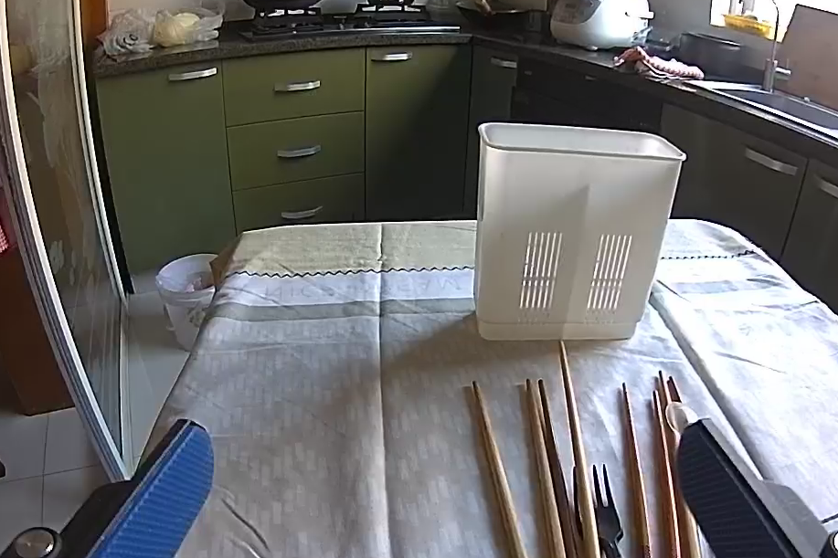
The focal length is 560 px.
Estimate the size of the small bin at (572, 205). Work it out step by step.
True size ≈ 16.5 cm
Opposite edges: (574, 338), (582, 127)
Size in the image = √((582 − 574)² + (338 − 127)²) = 211 px
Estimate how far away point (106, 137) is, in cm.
145.6
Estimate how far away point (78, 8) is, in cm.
116.6
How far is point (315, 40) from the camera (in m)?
1.636
